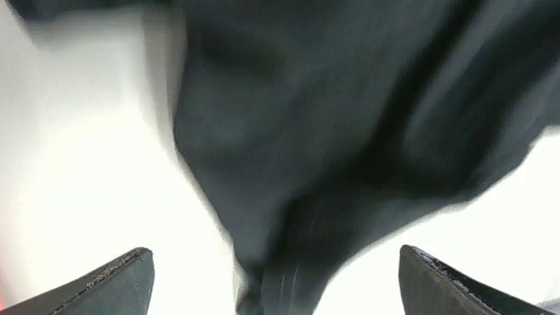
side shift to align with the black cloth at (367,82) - 48 millimeters right
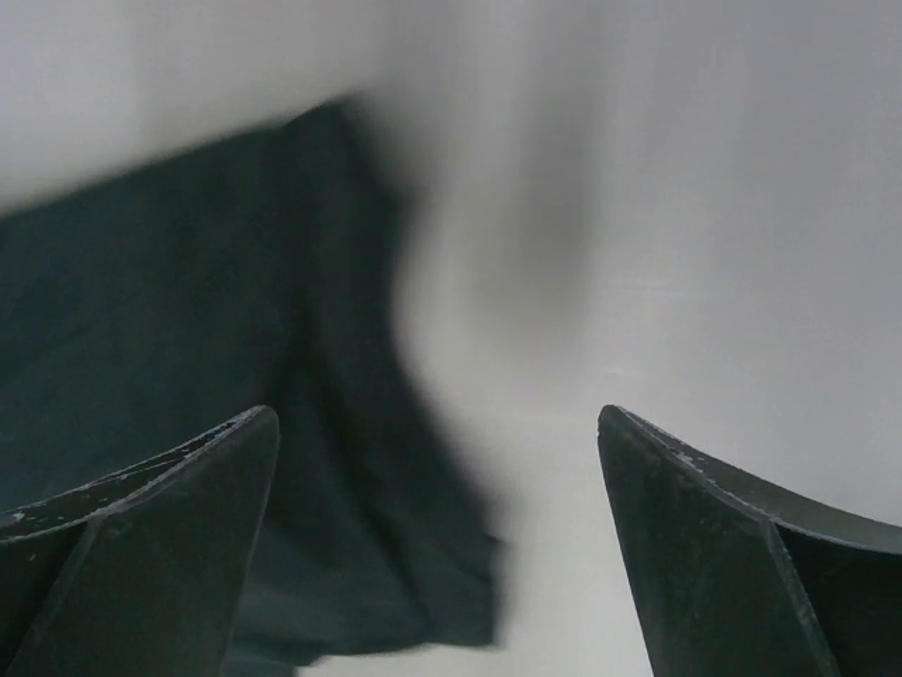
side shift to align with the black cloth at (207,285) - 88 millimeters left
